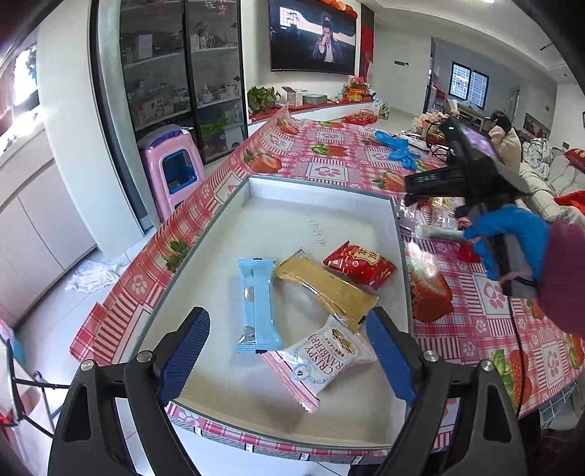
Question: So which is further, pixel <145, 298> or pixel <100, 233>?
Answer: pixel <100, 233>

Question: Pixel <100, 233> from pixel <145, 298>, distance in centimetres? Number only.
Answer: 107.0

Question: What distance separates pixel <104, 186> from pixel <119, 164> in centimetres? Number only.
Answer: 12.9

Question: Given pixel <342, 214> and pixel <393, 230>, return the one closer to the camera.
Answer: pixel <393, 230>

